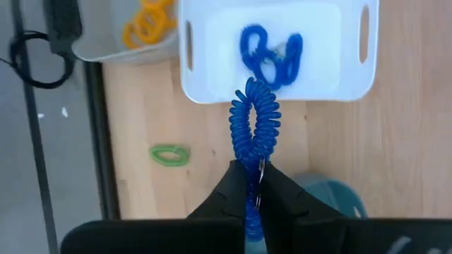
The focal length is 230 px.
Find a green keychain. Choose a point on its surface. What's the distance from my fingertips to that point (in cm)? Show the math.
Where the fingertips would meet: pixel (249, 169), depth ≈ 11.0 cm
Green keychain: pixel (178, 150), depth ≈ 33.4 cm
Ahead = object depth - fingertip depth = 33.4 - 11.0 = 22.4 cm
Right of the fingertips ≈ -8.2 cm
Down from the fingertips ≈ 1.2 cm
Distance = √(ahead² + right² + down²) = √(22.4² + (-8.2)² + 1.2²) = 23.9 cm
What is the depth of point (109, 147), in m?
0.350
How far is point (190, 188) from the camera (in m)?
0.333
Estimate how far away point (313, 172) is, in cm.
30.3
